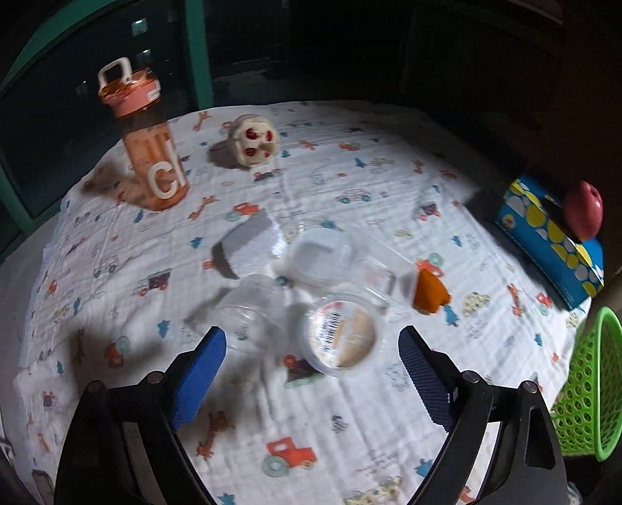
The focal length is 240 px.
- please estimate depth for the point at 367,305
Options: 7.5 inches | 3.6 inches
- 7.5 inches
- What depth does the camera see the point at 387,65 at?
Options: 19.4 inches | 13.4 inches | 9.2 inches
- 19.4 inches
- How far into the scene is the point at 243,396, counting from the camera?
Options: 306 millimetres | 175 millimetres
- 175 millimetres
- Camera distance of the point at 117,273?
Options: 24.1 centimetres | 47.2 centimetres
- 24.1 centimetres
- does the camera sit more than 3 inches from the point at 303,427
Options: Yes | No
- Yes
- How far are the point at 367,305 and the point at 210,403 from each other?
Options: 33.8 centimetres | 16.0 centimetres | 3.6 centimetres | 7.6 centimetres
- 16.0 centimetres
